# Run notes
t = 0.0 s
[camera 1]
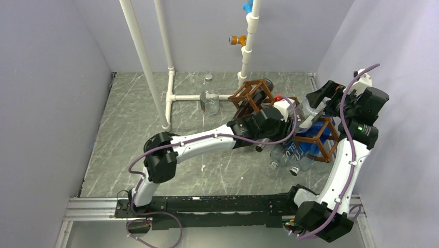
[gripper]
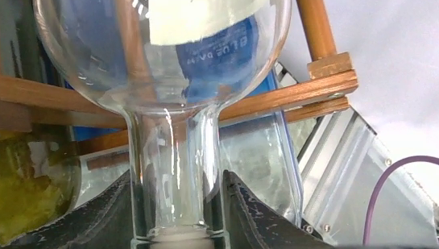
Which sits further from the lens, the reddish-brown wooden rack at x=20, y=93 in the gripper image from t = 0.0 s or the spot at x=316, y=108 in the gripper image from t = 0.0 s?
the spot at x=316, y=108 in the gripper image from t = 0.0 s
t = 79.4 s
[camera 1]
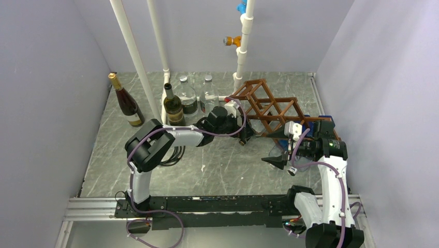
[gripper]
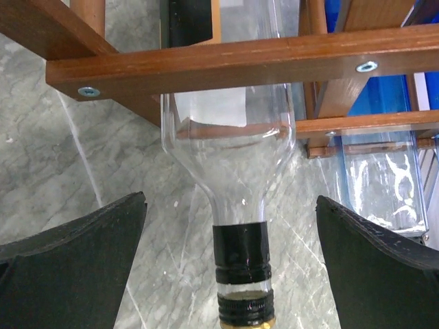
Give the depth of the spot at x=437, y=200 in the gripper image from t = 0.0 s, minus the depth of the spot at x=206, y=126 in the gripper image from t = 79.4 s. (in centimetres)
43.8 cm
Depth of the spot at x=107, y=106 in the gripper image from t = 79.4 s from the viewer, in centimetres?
20.4 cm
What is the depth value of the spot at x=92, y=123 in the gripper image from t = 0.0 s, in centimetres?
15.8 cm
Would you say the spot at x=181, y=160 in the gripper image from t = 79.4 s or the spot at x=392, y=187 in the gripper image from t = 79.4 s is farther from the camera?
the spot at x=392, y=187 in the gripper image from t = 79.4 s
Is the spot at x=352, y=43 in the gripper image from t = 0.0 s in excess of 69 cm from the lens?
no
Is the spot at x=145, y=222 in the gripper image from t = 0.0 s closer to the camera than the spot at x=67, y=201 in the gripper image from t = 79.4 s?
yes
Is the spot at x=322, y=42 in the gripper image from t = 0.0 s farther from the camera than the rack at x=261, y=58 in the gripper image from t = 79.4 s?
yes
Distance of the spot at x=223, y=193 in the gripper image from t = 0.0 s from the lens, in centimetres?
13.1 cm
